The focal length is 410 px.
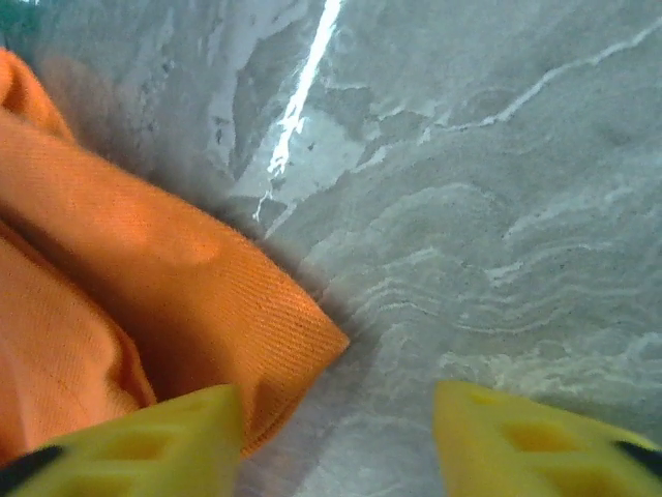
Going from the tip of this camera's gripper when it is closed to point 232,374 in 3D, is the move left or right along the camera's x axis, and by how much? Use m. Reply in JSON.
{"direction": "left", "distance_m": 0.027}

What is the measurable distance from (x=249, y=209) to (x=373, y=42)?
0.160 ft

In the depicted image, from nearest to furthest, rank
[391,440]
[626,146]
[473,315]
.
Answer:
[626,146] → [473,315] → [391,440]

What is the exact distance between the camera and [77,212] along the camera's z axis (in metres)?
0.105

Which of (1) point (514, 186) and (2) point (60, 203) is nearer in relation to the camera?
(1) point (514, 186)

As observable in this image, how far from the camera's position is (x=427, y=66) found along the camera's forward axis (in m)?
0.073

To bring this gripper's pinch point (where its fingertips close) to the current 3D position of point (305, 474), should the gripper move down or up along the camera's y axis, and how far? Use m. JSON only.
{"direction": "down", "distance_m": 0.034}

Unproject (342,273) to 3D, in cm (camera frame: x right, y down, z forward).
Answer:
(0.2, 0.6, 9.5)

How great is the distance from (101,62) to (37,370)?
8.6cm

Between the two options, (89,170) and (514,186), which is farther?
(89,170)

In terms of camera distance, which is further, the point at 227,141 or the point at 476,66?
the point at 227,141

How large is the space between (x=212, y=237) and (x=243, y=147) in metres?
0.023

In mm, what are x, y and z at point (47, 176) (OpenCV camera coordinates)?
(-74, -19, 103)

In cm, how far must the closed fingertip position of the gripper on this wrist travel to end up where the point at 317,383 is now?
1.7

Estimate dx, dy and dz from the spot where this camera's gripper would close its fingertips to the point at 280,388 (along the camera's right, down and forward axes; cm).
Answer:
(-1.4, -0.1, 0.6)

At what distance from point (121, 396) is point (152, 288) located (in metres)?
0.028

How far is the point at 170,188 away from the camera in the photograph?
0.374 feet

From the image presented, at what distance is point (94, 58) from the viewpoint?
113mm

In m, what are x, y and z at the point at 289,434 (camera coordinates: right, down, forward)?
(-0.013, 0.056, 0.122)

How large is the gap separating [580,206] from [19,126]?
12.9cm

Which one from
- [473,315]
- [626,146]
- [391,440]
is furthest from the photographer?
[391,440]

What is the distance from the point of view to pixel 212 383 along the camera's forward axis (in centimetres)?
11.0

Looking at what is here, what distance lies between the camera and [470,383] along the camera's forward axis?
8.7 cm

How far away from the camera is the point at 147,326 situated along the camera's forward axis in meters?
0.117

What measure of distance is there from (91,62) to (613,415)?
153 millimetres

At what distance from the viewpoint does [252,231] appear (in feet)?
0.342

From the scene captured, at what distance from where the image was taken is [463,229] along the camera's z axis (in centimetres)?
7.8
